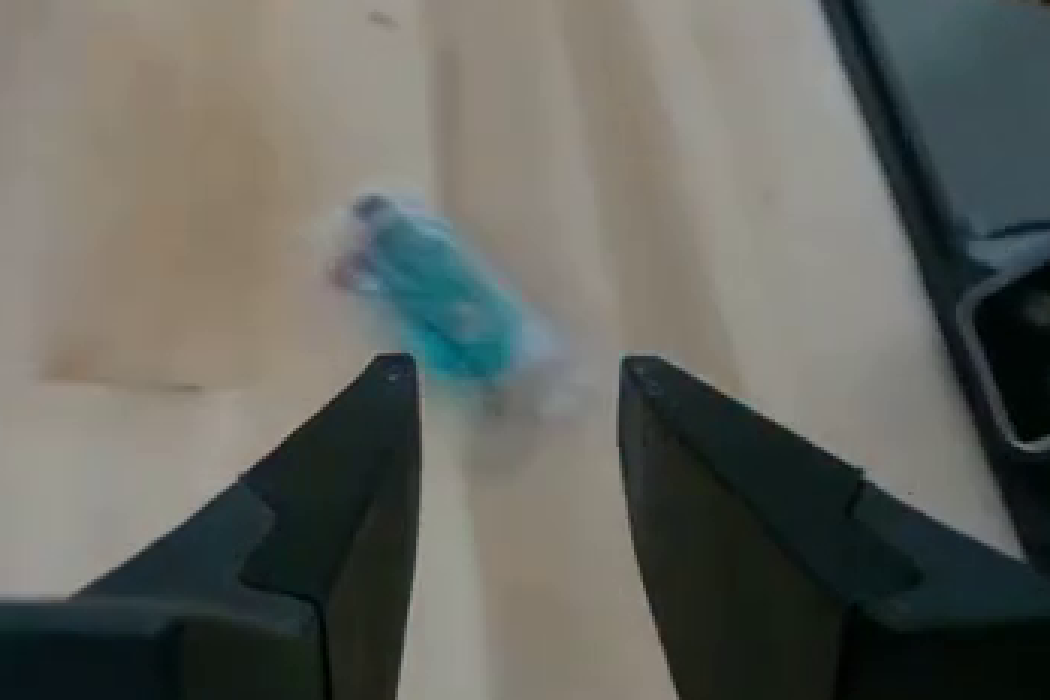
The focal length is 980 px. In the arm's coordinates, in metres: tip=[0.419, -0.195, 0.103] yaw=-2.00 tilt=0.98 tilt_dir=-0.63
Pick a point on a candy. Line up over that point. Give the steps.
Candy: pixel (432, 291)
Where the gripper would land: (338, 610)
Offset right in the image ~ 0.014 m
Offset up in the image ~ 0.067 m
Image right, in the arm's axes = (cos(yaw), sin(yaw)) = (cos(-2.00), sin(-2.00)) = (-0.416, -0.909)
Image up, in the arm's axes = (-sin(yaw), cos(yaw)) = (0.909, -0.416)
Move = offset right * image right + offset up * image up = 0.014 * (-0.416, -0.909) + 0.067 * (0.909, -0.416) = (0.055, -0.041) m
New position = tip + move = (0.419, -0.195) + (0.055, -0.041) = (0.474, -0.236) m
Distance to move = sqrt(0.055**2 + (-0.041)**2) = 0.069 m
Already lined up (within 0.02 m)? 0.069 >= 0.02, so no
